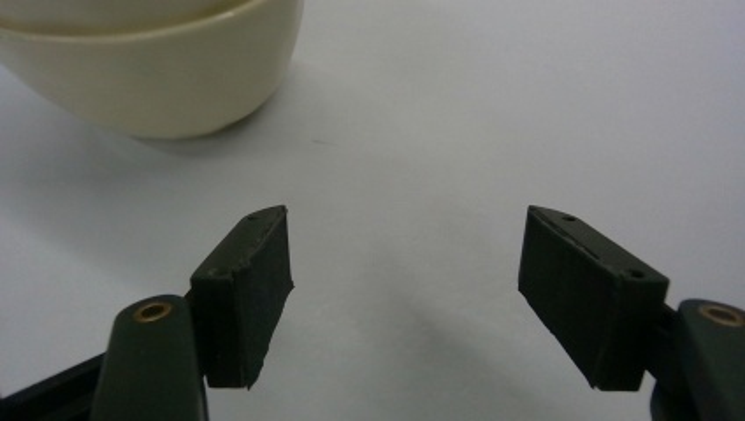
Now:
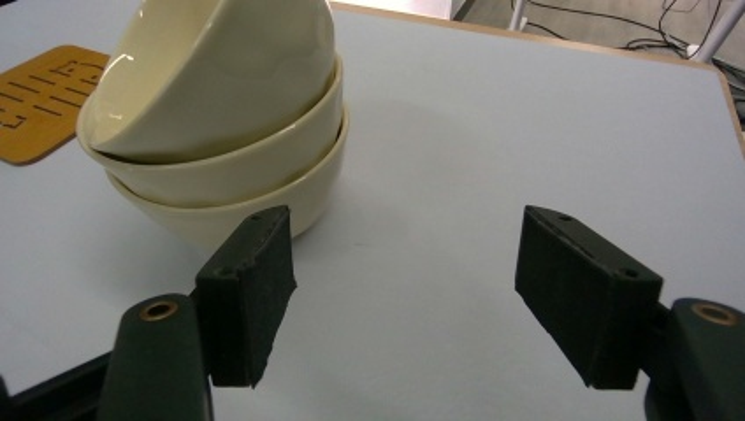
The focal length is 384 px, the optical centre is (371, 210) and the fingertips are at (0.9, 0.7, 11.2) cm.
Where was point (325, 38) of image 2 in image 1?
out of view
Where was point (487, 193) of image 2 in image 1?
[472, 97]
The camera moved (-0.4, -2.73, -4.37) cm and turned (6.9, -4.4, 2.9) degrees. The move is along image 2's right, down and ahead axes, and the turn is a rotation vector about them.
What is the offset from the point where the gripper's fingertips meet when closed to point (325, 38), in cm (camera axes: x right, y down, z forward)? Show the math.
Same point in image 1: out of view, so can't triangulate
Depth ≈ 15.7 cm
Right of the camera = (x - centre x) × depth / focal length = (325 - 371) × 15.7 / 384 = -1.9 cm
Down from the camera = (y - centre y) × depth / focal length = (38 - 210) × 15.7 / 384 = -7.0 cm
Offset = (right, down, depth) - fingertips = (-1.9, -7.0, 15.7) - (0.9, 0.7, 11.2) = (-2.8, -7.7, 4.5) cm
Between the fingers? no
